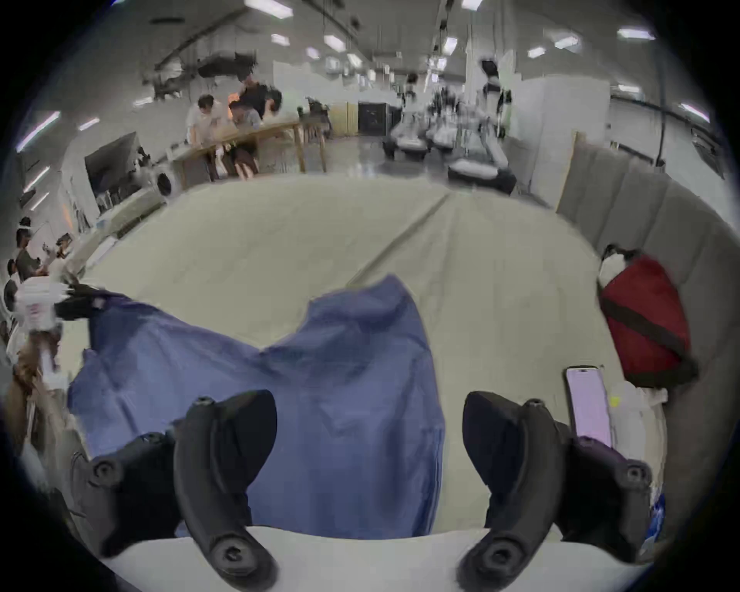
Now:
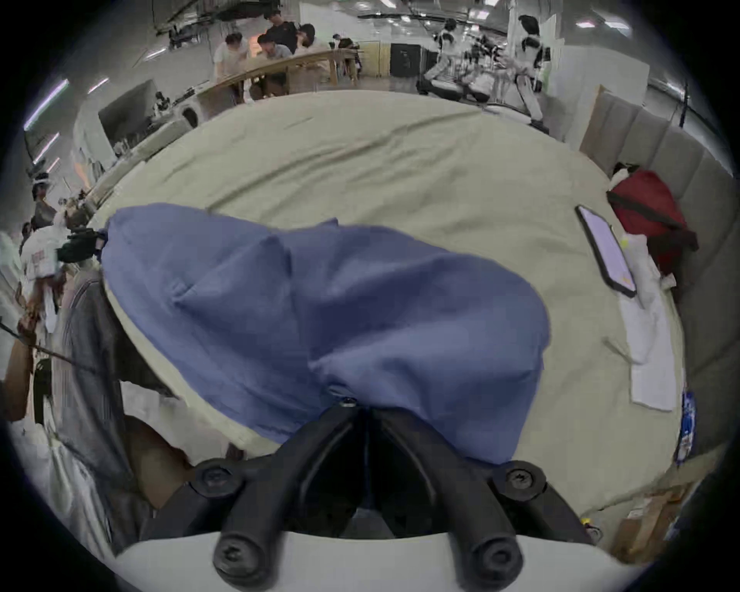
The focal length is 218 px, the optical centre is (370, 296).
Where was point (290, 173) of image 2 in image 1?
hidden
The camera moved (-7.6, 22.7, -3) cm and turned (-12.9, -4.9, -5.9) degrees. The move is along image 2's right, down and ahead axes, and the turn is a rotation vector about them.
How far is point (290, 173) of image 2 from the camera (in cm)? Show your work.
Same point in image 1: hidden, so can't triangulate
Estimated depth ≈ 23.9 cm
